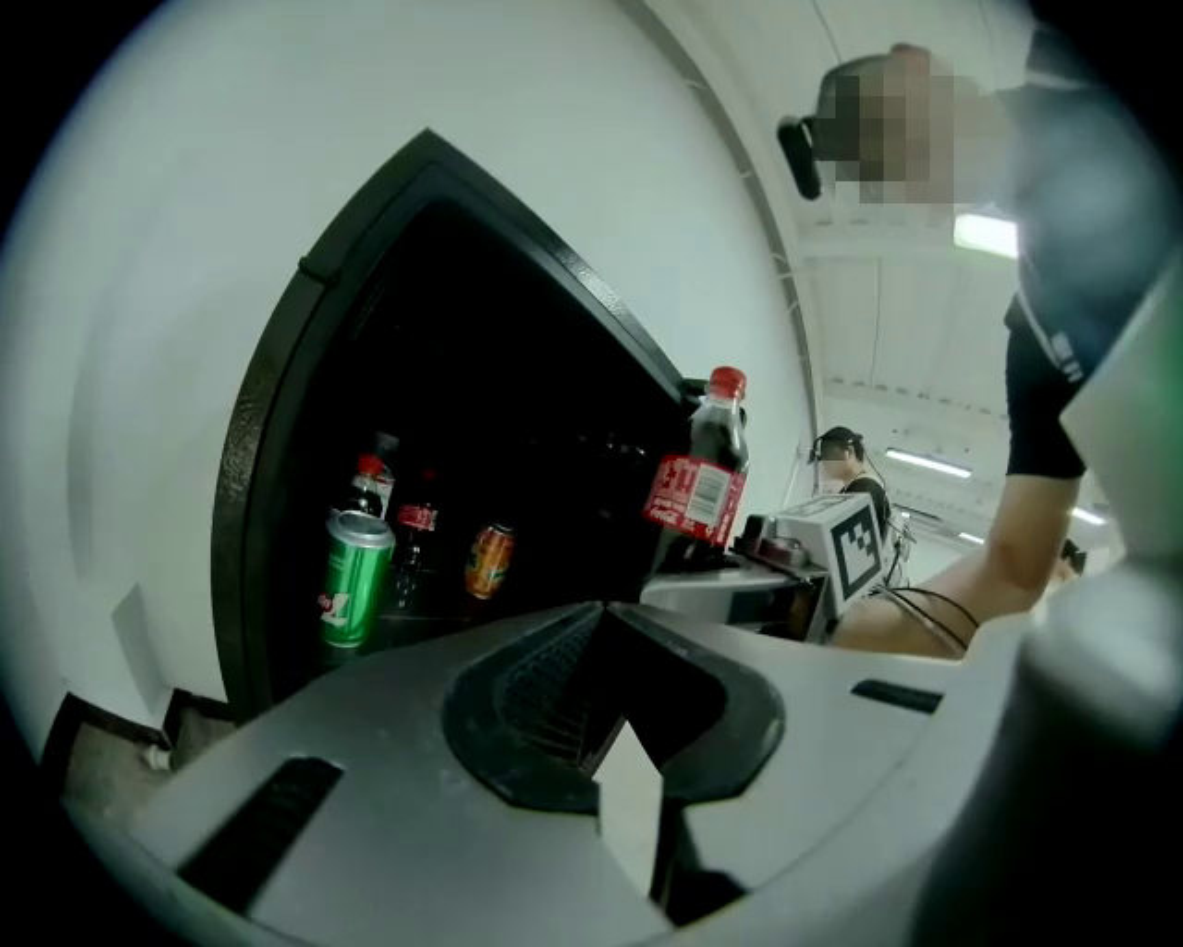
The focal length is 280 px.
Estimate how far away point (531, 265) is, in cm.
15.2
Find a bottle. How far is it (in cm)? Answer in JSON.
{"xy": [695, 491], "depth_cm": 16.6}
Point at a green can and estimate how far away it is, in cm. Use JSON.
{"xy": [363, 541], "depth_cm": 17.8}
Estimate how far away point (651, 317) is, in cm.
76.3
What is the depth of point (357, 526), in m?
0.184
